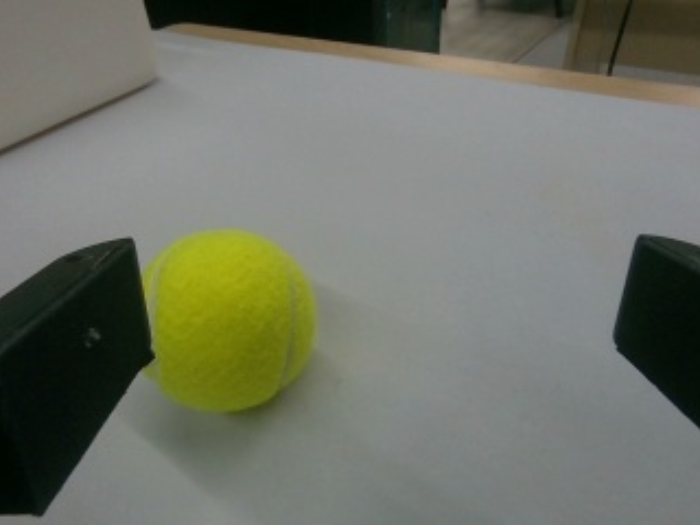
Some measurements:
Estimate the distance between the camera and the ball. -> approximately 0.147 m
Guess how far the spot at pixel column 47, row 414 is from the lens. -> approximately 0.063 m
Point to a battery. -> battery not visible
